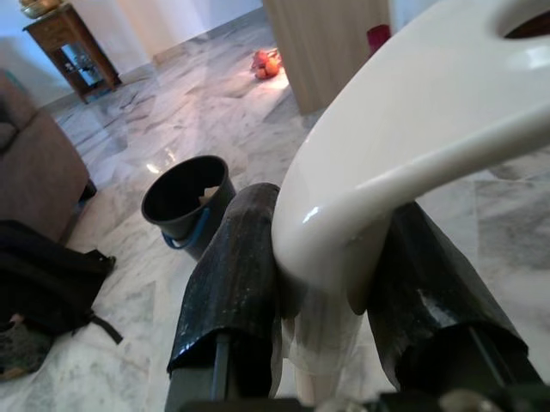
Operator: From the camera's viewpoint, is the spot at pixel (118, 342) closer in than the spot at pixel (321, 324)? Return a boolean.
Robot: False
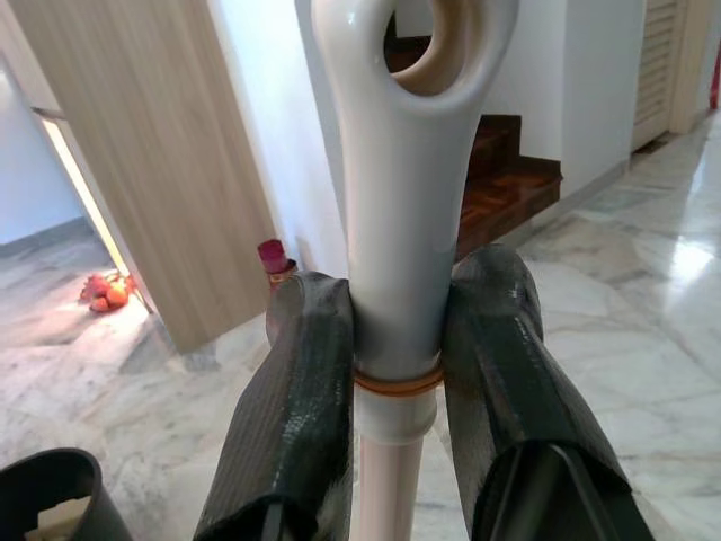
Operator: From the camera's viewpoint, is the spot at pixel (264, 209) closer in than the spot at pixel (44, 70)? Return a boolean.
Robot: False
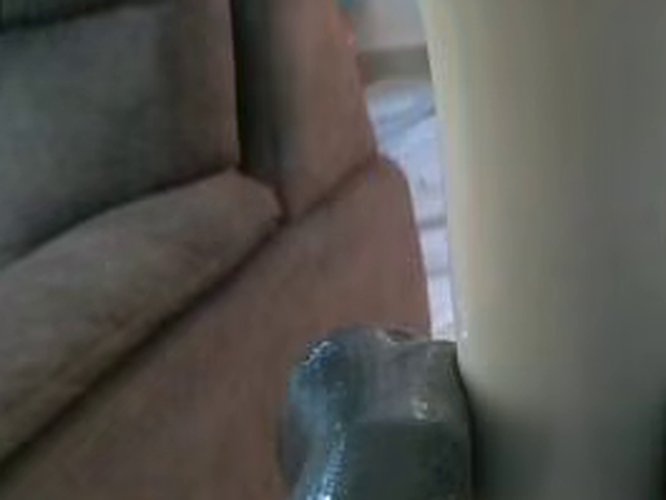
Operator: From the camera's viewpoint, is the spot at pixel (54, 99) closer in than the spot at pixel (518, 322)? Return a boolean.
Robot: False
